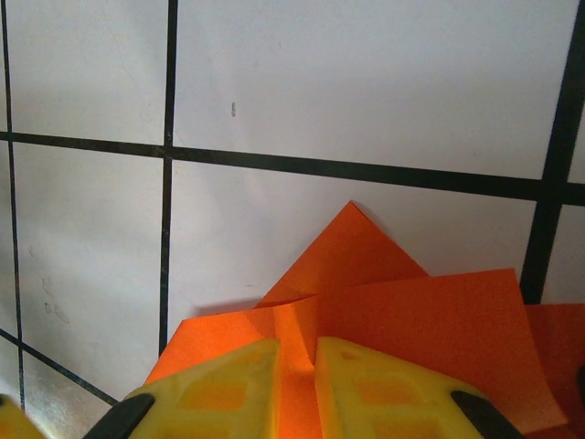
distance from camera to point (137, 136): 11.9 cm
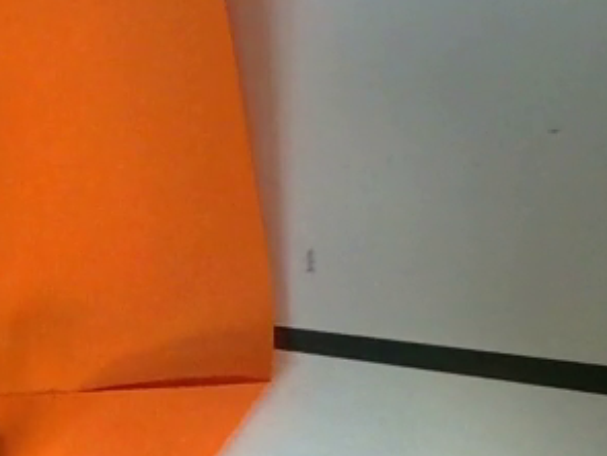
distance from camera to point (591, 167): 11.3 cm
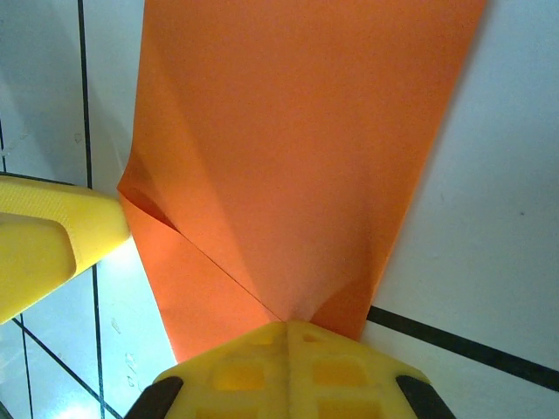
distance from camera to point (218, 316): 11.0 cm
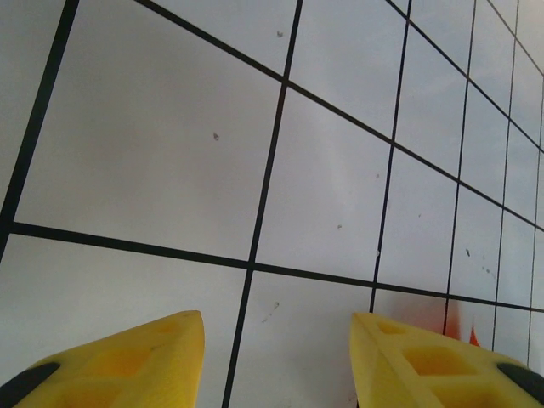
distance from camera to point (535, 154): 41.6 cm
